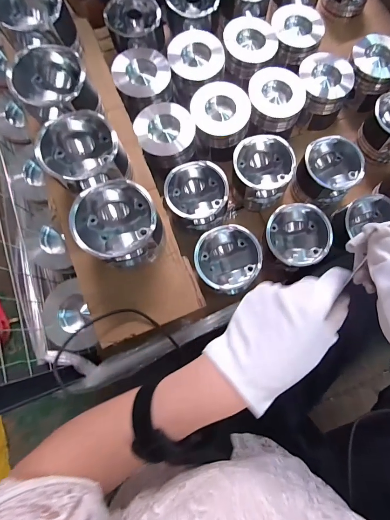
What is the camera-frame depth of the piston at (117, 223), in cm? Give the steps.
Edge pixels: (68, 223), (162, 223)
Actual size across the view ≈ 14.2 cm
Size in the image = 162 − 68 = 94 px
Focal length ≈ 290 px
Distance from the camera = focal length × actual size / size in the image = 290 × 14.2 / 94 = 43.8 cm
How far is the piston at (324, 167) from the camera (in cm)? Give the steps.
Edge pixels: (295, 173), (364, 172)
Actual size across the view ≈ 13.8 cm
Size in the image = √((364 − 295)² + (173 − 172)²) = 69 px
Distance from the camera = focal length × actual size / size in the image = 290 × 13.8 / 69 = 58.0 cm
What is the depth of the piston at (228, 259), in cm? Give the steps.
Edge pixels: (229, 223), (229, 295)
Actual size across the view ≈ 13.2 cm
Size in the image = 295 − 223 = 72 px
Distance from the camera = focal length × actual size / size in the image = 290 × 13.2 / 72 = 53.2 cm
